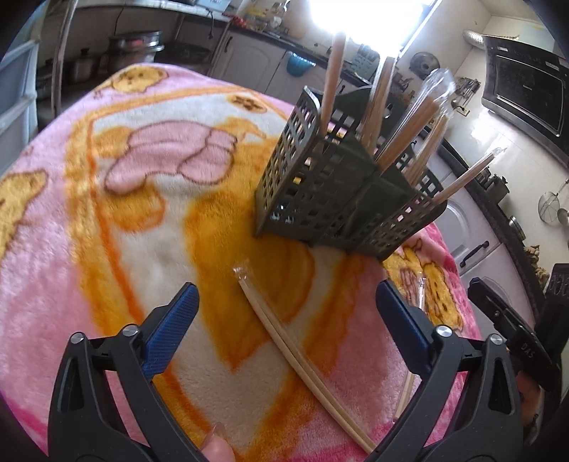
Query: How far away does the spot at pixel (275, 57) sit from the point where this was shot?
Result: 109.1 cm
Query: What's the depth of the spot at pixel (152, 286) in this frame?
Result: 12.6 cm
Query: the depth at the spot at pixel (233, 322)?
Result: 13.8 cm
